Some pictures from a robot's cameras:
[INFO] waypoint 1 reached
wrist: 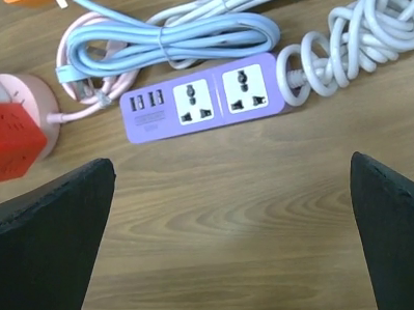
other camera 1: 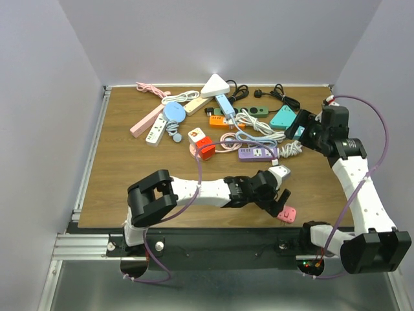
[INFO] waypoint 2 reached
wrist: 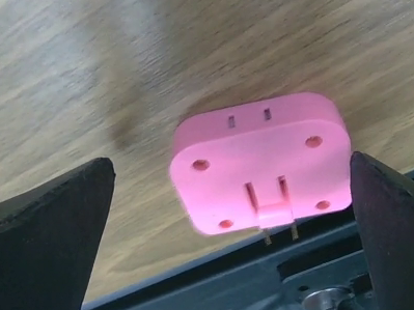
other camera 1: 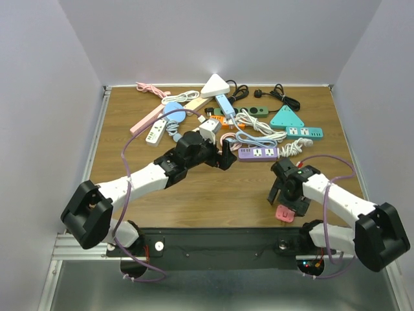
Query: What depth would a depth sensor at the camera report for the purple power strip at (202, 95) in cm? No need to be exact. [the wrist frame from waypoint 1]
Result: Roughly 34 cm.
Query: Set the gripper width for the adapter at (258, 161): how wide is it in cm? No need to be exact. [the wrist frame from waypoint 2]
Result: Roughly 6 cm.
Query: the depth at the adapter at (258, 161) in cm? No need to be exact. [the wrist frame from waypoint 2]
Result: Roughly 14 cm.
